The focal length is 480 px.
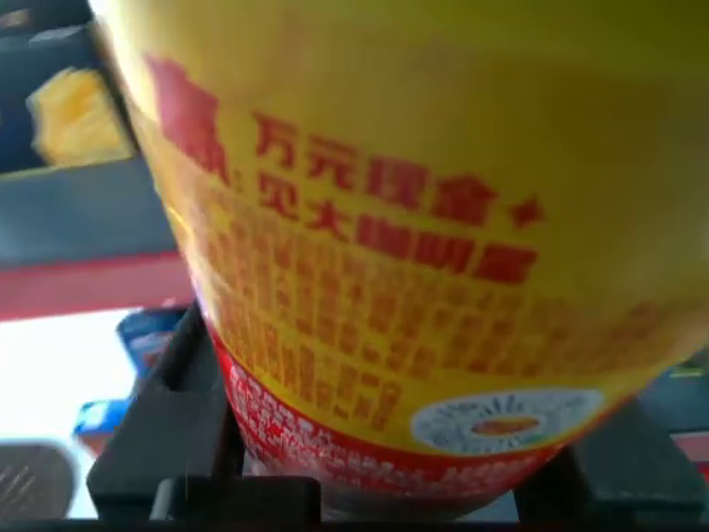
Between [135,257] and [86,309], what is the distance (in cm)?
5.9

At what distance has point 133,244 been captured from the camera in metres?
0.338

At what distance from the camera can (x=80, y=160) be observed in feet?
1.334

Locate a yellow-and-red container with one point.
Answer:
(445, 222)

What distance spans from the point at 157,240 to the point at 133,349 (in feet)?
1.202

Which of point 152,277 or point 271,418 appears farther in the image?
point 152,277

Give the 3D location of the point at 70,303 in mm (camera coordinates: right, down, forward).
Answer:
(-208, 28, 338)

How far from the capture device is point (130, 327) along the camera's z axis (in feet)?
2.069

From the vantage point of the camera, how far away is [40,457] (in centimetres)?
27.0

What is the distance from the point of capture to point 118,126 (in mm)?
391

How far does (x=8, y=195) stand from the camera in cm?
38.7

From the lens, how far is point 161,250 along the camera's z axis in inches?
13.15

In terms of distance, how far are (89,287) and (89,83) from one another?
6.35 inches

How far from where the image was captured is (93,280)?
13.02 inches

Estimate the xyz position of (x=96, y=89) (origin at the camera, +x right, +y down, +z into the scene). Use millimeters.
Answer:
(-203, -139, 366)

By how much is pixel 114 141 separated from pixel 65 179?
0.054m
